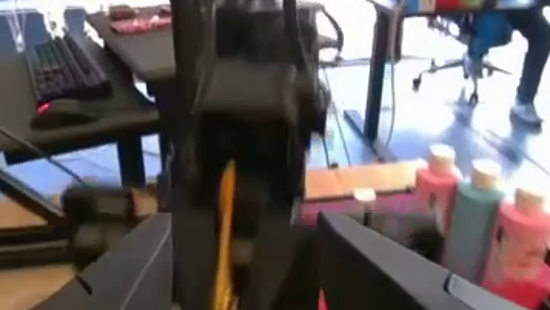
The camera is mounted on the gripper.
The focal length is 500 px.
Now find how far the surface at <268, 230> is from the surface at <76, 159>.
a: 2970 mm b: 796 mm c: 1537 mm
b: 796 mm
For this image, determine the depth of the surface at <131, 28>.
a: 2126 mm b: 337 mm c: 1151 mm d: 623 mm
c: 1151 mm
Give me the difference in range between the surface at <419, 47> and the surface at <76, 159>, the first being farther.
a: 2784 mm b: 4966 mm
a: 2784 mm
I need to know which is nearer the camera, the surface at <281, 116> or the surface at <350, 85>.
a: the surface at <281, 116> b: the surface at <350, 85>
a: the surface at <281, 116>
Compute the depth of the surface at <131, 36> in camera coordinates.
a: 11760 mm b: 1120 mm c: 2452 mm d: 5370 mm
b: 1120 mm
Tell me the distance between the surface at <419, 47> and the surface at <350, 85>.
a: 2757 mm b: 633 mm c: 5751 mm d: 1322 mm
b: 633 mm
